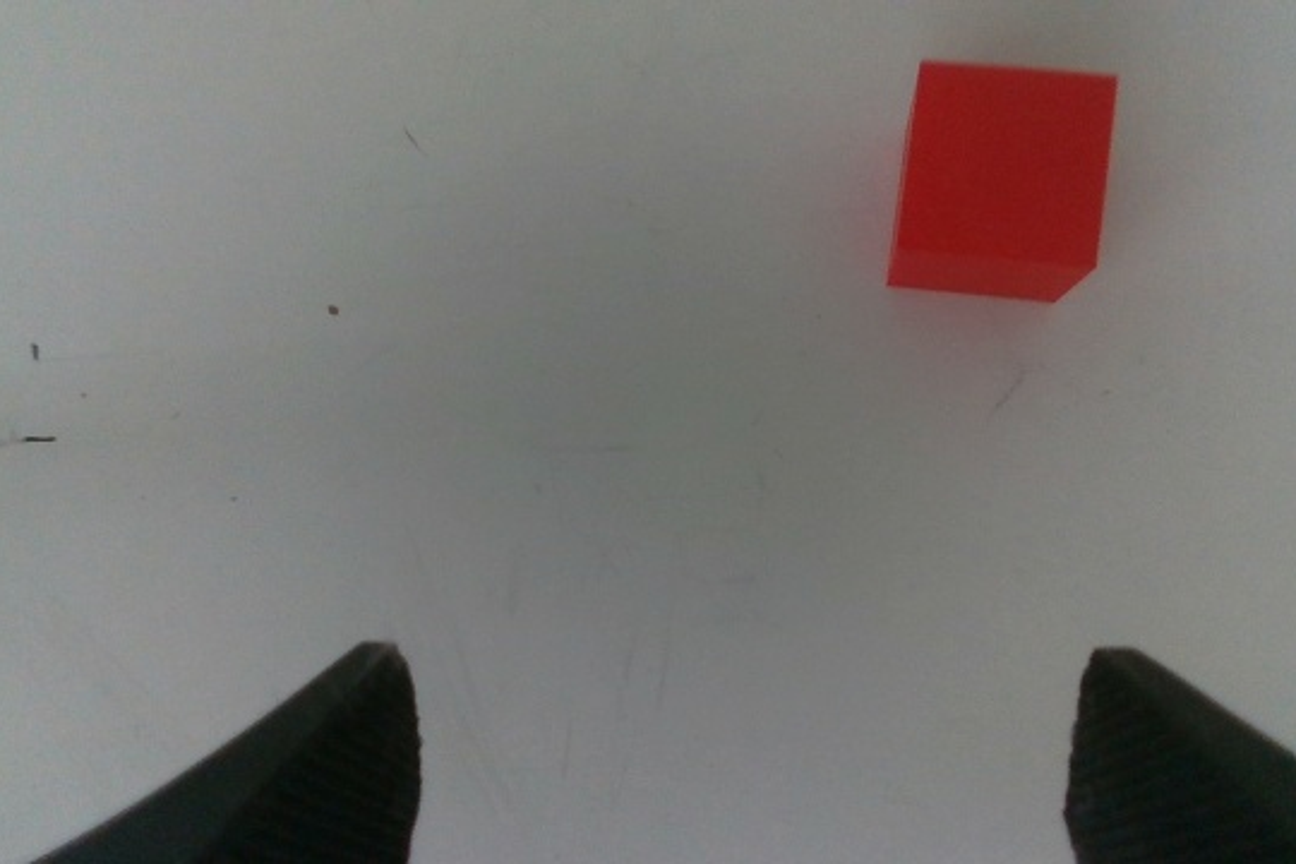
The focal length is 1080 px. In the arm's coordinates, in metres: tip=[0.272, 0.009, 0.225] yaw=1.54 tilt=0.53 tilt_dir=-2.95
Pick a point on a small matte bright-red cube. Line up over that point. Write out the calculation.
Small matte bright-red cube: at (1009, 142)
Spot straight below the gripper: (796, 660)
Error right in the picture ~ 0.056 m
Error up in the picture ~ 0.129 m
Picture right, in the arm's axes = (cos(yaw), sin(yaw)) = (cos(1.54), sin(1.54)) = (0.031, 1.000)
Picture up, in the arm's axes = (-sin(yaw), cos(yaw)) = (-1.000, 0.031)
Move = error right * picture right + error up * picture up = 0.056 * (0.031, 1.000) + 0.129 * (-1.000, 0.031) = (-0.127, 0.060) m
Target = tip + move = (0.272, 0.009) + (-0.127, 0.060) = (0.145, 0.069) m
Distance to move = sqrt((-0.127)**2 + 0.060**2) = 0.140 m
Lined up to begin with (within 0.02 m)? 0.140 >= 0.02, so no
